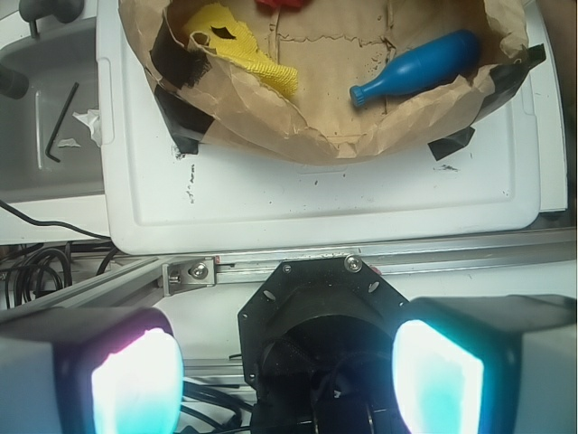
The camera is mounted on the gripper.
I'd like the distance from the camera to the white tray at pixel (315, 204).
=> 284 millimetres
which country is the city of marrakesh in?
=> marrakesh is in morocco.
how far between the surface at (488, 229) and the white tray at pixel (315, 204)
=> 167 millimetres
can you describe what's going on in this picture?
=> it's a view looking down at a workspace, with an open brown paper bag sitting on a white plastic surface and a few colourful things inside it. below that there are metal rails, a black mounting part and some loose cables. two glowing gripper fingers show at the bottom edge.
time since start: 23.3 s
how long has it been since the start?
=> 23.3 seconds
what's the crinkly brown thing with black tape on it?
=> a paper bag
